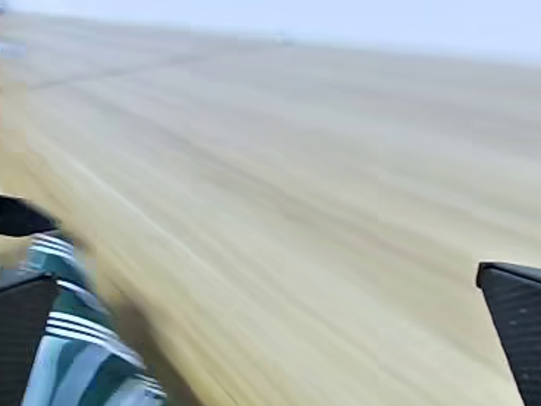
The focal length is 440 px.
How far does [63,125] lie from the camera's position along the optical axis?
23.19 inches

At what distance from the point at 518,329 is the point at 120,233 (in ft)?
1.00

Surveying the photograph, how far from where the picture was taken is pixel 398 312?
245mm

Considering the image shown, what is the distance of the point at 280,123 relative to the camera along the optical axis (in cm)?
53.6

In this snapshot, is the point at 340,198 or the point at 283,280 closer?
the point at 283,280

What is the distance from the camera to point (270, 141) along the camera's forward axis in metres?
0.49

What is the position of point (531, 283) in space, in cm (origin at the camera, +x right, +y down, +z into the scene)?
(4.7, 1.4, 7.8)

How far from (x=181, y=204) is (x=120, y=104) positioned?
0.34 m

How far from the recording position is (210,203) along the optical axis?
37.6cm

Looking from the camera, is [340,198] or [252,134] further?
[252,134]

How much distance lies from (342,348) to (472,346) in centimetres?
6.6

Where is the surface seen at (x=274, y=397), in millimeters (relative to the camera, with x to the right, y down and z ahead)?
(2, 91, 203)

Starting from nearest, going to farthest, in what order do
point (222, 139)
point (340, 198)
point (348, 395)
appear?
point (348, 395) < point (340, 198) < point (222, 139)

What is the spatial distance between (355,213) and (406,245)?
5.5 centimetres

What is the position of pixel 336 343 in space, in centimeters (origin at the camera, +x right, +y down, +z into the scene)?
(3.5, 7.4, 23.0)

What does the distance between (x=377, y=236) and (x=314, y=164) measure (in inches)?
5.28

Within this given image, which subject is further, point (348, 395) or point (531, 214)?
point (531, 214)

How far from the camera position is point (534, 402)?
78 millimetres

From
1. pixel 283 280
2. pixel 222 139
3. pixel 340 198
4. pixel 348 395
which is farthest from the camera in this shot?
pixel 222 139

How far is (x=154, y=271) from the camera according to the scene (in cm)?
29.6

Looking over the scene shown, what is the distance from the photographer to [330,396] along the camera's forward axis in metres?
0.20

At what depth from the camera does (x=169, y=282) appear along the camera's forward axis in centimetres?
28.5

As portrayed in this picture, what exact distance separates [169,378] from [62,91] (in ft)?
2.20
